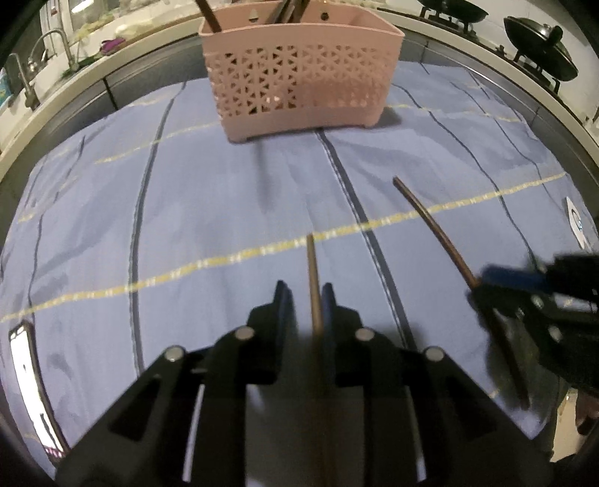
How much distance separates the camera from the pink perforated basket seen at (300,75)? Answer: 5.8 inches
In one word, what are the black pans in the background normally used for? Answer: Cooking
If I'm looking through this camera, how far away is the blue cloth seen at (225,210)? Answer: 6.0 inches
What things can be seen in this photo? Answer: Pink basket, brown sticks, blue striped cloth, phone, black grippers, faucet, stove, black pans
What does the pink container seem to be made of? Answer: Plastic
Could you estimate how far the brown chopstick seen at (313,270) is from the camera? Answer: 5.3 inches
